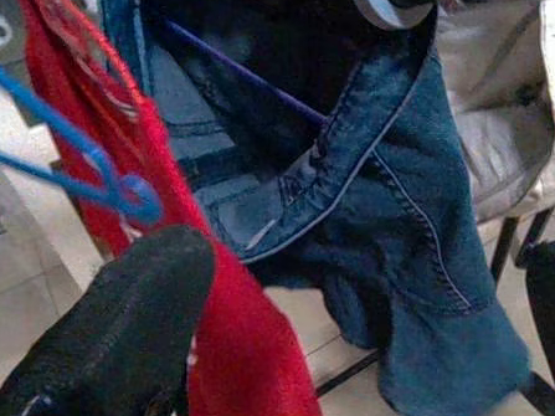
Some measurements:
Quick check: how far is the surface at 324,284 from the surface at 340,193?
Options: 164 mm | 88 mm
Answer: 164 mm
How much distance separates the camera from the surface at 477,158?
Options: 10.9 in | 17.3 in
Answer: 17.3 in
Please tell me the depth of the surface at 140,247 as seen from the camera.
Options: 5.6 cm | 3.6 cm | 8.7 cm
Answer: 8.7 cm
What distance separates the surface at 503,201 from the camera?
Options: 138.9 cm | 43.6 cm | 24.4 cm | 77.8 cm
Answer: 43.6 cm
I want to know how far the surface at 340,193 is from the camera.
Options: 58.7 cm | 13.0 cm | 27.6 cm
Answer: 27.6 cm
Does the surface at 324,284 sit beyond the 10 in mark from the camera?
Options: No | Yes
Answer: Yes
